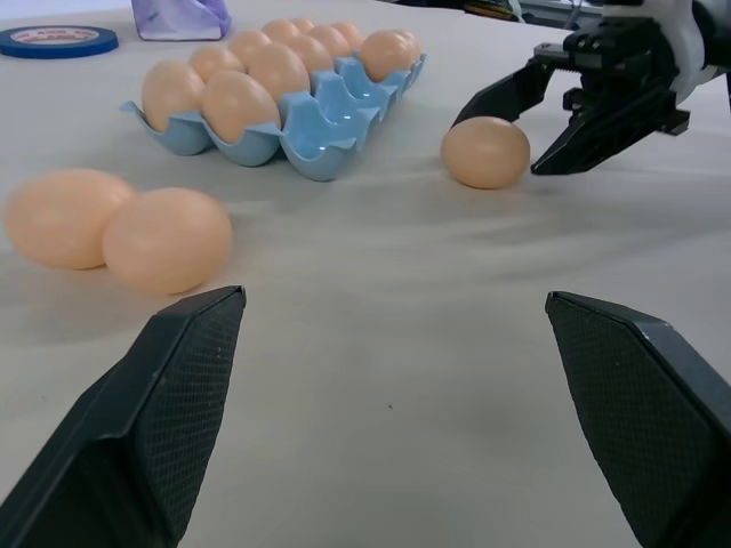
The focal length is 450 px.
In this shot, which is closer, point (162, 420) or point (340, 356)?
point (162, 420)

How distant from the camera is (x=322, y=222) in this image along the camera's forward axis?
21.9 centimetres

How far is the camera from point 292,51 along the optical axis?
0.28 metres

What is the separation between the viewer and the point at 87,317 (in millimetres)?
157

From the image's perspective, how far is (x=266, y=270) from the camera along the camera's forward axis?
185 millimetres

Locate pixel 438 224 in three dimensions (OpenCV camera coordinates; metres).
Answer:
(0.036, -0.025, 0.223)

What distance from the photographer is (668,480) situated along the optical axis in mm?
63

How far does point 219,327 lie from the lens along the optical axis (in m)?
0.09

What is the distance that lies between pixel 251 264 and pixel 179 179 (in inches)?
3.70

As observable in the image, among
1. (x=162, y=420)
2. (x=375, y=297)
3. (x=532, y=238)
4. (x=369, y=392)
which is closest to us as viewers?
(x=162, y=420)

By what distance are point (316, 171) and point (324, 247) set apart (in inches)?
2.12

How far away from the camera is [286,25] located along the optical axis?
35.3 centimetres

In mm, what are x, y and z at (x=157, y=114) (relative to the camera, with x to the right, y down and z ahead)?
(-114, -88, 245)

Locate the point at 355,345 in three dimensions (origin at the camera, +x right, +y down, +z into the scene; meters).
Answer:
(-0.003, 0.024, 0.154)

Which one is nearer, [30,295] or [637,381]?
[637,381]

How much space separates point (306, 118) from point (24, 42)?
0.39 metres

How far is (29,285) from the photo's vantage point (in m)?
0.17

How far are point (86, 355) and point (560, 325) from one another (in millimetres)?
141

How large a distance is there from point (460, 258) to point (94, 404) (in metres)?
0.16

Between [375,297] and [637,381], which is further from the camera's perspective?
[375,297]

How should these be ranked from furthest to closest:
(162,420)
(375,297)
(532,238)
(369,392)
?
(532,238) → (375,297) → (369,392) → (162,420)

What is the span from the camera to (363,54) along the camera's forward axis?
0.34m

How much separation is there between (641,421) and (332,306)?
4.50 inches
